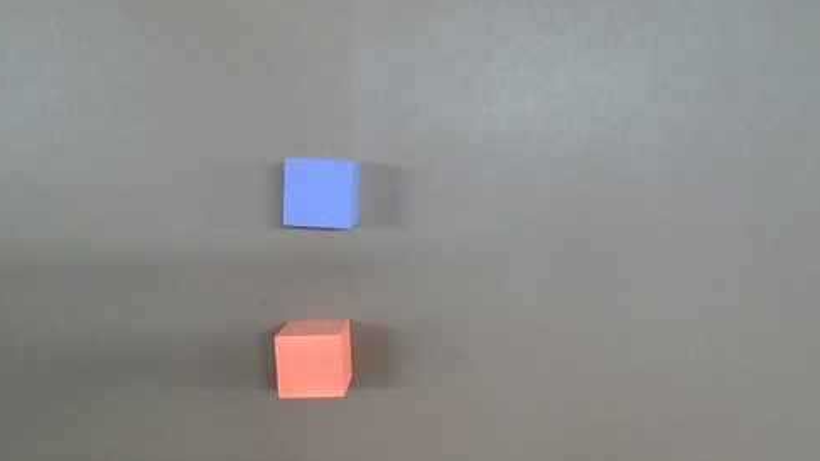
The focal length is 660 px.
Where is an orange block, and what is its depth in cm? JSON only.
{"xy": [312, 357], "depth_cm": 60.7}
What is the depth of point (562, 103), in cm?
63.0
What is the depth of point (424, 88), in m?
0.626
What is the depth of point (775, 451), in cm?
69.5
